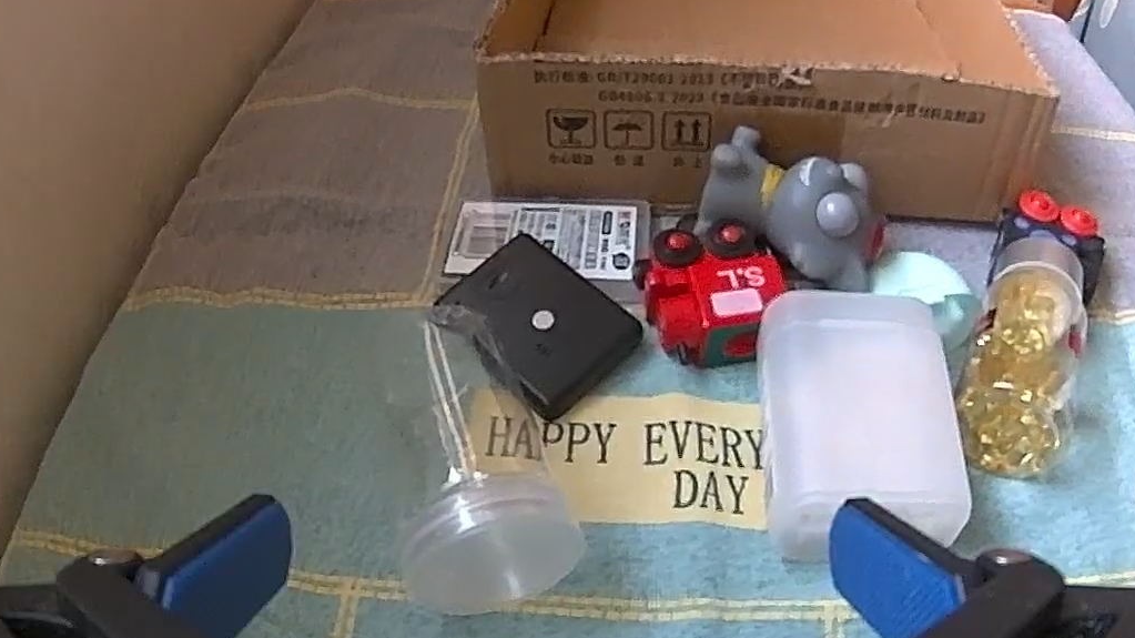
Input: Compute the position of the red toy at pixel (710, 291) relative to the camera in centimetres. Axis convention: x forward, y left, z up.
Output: (29.7, -5.3, 0.7)
